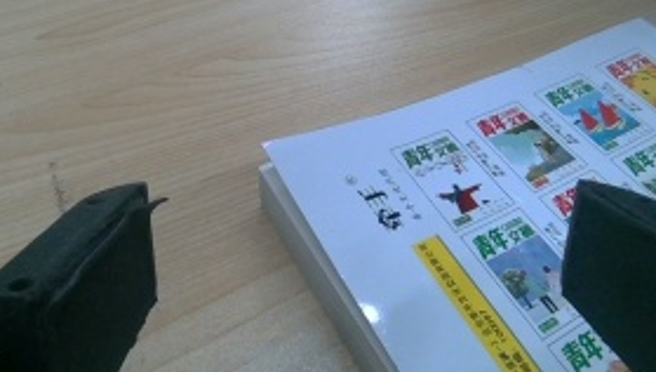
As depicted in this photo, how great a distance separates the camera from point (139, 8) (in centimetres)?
24.4

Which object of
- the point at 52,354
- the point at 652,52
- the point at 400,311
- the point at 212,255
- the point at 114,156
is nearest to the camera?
the point at 52,354

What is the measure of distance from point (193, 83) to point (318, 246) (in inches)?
4.27

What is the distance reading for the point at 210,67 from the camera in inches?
8.68

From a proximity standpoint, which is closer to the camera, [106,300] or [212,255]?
[106,300]

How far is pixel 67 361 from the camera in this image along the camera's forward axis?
0.06 m

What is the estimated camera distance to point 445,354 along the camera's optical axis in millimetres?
128

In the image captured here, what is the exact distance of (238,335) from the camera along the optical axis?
5.92 inches

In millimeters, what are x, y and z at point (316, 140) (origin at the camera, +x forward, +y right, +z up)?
(162, -4, 15)

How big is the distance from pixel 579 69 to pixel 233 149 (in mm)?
138

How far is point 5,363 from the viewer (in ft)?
0.20

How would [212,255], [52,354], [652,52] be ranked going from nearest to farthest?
[52,354] → [212,255] → [652,52]

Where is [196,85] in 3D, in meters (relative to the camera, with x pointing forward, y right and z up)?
(0.213, -0.056, 0.042)

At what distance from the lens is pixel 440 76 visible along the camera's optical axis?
0.734 feet

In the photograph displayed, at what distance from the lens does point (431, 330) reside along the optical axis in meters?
0.13

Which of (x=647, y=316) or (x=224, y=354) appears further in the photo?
(x=224, y=354)

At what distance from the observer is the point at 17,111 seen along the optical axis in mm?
199

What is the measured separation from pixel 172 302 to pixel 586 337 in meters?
0.12

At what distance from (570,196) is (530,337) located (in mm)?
53

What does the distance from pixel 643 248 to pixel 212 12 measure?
0.709 feet

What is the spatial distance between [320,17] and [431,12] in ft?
0.18

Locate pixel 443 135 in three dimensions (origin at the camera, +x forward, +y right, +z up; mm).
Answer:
(174, 39, 17)

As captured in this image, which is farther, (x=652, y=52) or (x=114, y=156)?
(x=652, y=52)
